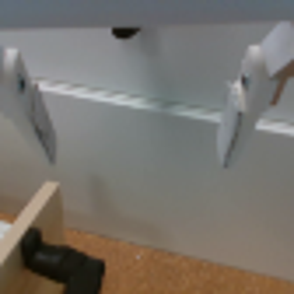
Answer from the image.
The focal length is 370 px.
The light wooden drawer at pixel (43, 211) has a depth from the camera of 37 cm.
